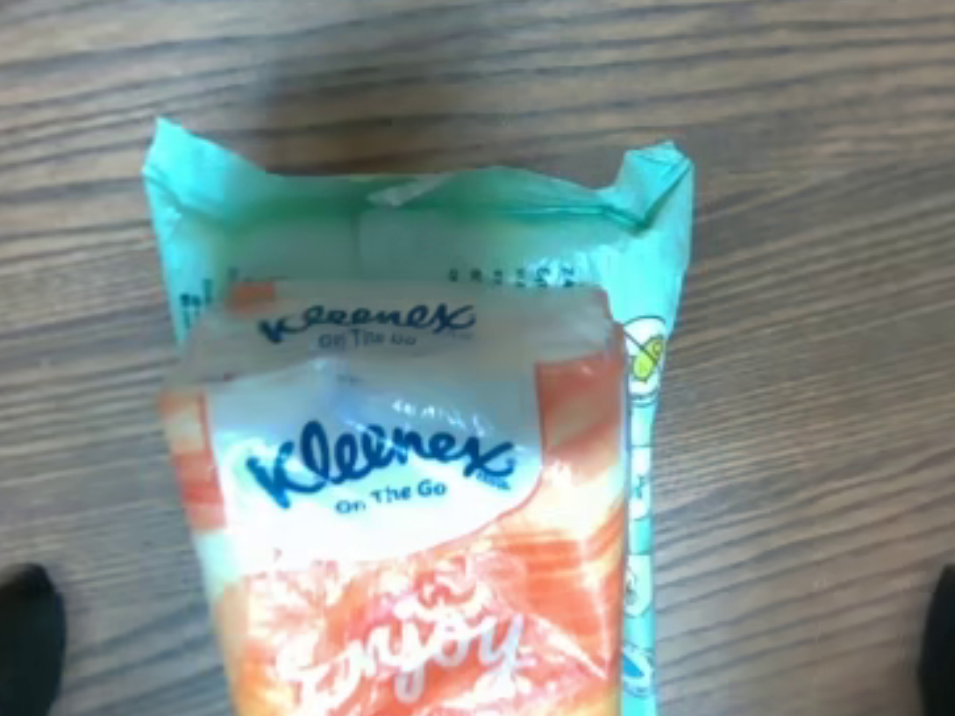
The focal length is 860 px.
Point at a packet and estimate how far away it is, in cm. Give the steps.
Position in the image: (390, 414)
Endpoints: (195, 531), (624, 531)
Span in pixels = 624 - 195 = 429 px
Actual span ≈ 5.1 cm
Distance from the camera = focal length * actual span / span in pixels = 860 * 5.1 / 429 = 10.2 cm
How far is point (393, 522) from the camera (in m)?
0.10
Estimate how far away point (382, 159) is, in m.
0.22
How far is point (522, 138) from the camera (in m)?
0.22
